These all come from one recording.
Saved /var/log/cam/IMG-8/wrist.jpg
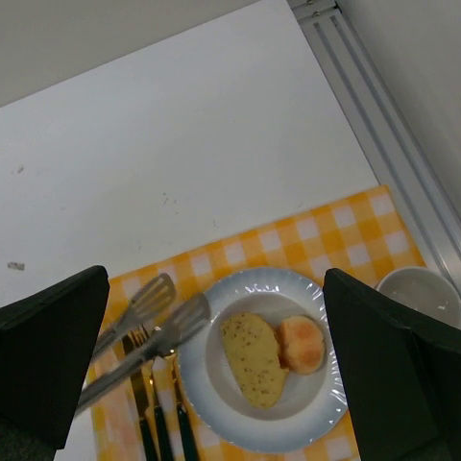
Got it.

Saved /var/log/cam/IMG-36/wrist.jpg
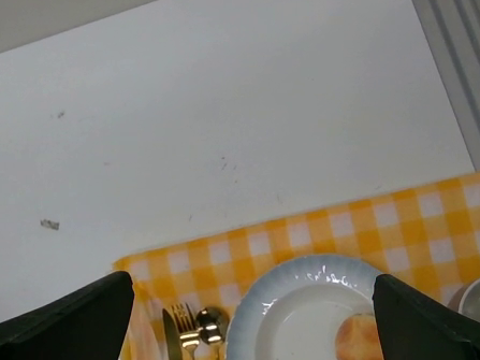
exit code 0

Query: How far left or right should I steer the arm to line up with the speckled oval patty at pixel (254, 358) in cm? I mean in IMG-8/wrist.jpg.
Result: 3.4 cm to the right.
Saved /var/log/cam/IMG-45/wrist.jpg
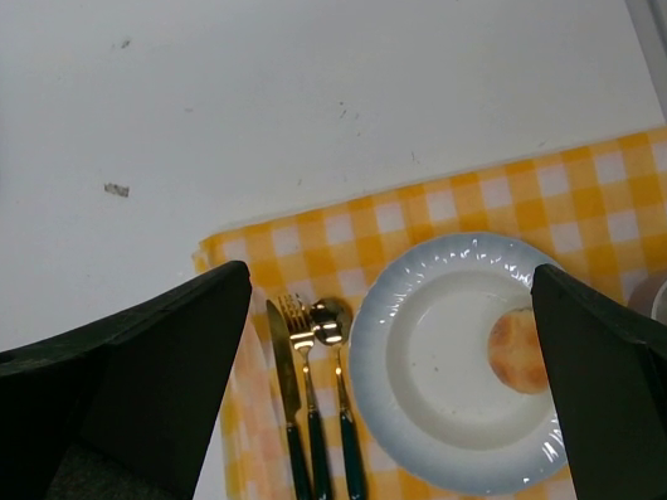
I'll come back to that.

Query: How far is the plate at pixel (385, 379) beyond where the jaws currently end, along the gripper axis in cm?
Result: Approx. 7.8 cm.
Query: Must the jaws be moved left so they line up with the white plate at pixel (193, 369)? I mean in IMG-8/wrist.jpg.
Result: Yes.
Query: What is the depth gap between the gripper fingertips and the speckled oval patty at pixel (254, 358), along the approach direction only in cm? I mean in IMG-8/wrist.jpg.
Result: Approx. 8.2 cm.
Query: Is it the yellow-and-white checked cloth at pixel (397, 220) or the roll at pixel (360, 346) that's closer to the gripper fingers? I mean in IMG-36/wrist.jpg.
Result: The roll.
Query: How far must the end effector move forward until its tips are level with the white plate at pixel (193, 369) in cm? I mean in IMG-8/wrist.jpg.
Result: Approx. 8.0 cm.
